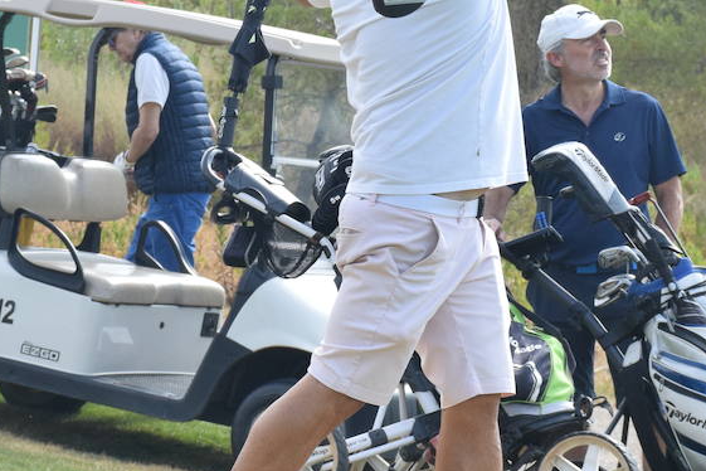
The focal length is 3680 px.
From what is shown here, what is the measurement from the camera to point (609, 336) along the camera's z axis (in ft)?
43.1

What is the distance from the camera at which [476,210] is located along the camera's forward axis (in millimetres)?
7799

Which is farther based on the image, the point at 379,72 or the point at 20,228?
the point at 20,228

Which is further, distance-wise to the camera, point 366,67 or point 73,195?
point 73,195

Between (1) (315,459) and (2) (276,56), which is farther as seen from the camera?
(2) (276,56)

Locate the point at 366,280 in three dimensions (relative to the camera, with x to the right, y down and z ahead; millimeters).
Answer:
(28, 92, 7578)

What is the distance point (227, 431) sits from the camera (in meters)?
18.8

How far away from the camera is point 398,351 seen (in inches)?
298

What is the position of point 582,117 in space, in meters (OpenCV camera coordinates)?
(0.89, -0.45, 14.21)

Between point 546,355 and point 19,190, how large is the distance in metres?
4.23

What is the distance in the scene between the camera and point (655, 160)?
14217mm

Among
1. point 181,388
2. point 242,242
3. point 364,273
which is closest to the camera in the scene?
point 364,273

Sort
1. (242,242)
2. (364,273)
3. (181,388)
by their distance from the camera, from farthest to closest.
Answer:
(181,388), (242,242), (364,273)

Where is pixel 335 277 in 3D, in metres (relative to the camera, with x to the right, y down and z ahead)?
(-0.07, 0.17, 14.76)

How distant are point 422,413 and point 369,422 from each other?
517mm

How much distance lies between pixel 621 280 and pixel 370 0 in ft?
18.4

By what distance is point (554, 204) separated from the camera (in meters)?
13.9

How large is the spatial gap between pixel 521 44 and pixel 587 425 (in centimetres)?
3094

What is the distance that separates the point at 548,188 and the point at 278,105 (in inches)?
167

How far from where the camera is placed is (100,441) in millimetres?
17699

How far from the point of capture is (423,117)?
7602 millimetres

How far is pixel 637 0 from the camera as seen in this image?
138 ft

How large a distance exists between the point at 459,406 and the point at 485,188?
52cm
